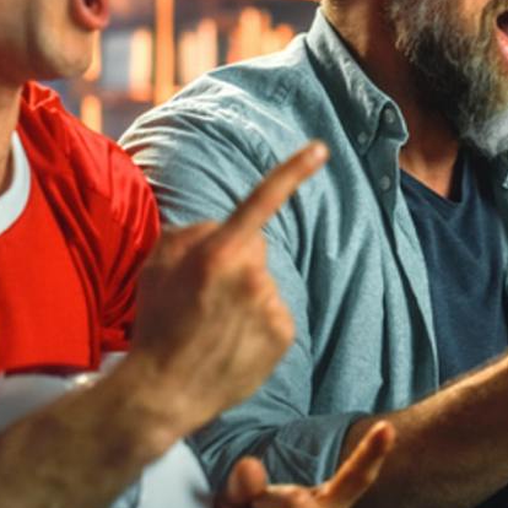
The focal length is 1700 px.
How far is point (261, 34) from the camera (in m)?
5.645
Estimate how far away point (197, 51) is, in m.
5.547
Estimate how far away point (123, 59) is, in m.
5.473
